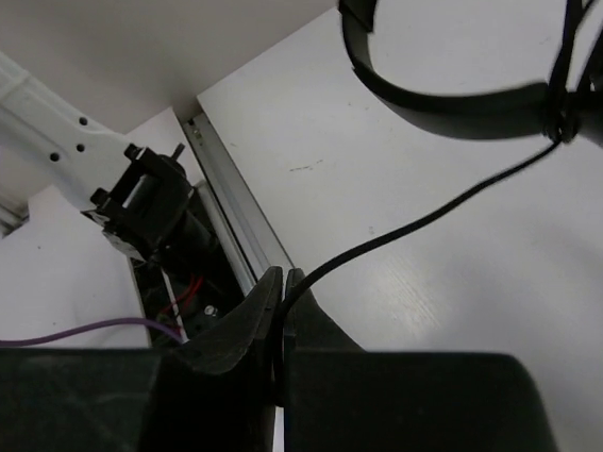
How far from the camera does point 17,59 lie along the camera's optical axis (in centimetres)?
51.9

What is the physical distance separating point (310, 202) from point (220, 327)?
368 mm

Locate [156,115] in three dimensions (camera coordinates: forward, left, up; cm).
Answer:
(64.2, 22.3, 17.1)

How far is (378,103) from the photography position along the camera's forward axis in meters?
0.500

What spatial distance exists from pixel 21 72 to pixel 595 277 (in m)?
0.453

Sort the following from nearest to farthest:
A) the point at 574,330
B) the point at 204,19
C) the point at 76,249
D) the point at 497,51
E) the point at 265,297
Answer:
the point at 265,297 → the point at 574,330 → the point at 497,51 → the point at 76,249 → the point at 204,19

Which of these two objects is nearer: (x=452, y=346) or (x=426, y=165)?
(x=452, y=346)

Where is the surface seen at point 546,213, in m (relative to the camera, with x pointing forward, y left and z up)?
(0.357, -0.211, 0.011)

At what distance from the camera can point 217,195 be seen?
1.713 ft

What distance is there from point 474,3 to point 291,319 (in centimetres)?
58.5

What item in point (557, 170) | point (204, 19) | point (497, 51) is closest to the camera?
point (557, 170)

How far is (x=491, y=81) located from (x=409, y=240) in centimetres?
21.6

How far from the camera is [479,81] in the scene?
464 mm

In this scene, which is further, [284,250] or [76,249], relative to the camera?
[76,249]

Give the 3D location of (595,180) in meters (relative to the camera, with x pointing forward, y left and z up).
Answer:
(0.358, -0.254, 0.040)

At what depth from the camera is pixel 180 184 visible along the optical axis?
37.4cm

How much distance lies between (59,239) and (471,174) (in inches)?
20.83

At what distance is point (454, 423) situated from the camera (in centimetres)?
3.0

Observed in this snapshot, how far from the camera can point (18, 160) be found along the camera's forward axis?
602 millimetres

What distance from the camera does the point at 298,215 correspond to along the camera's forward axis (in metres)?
0.452

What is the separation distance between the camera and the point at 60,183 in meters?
0.326

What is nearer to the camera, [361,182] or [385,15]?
[361,182]

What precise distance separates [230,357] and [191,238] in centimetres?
36.1
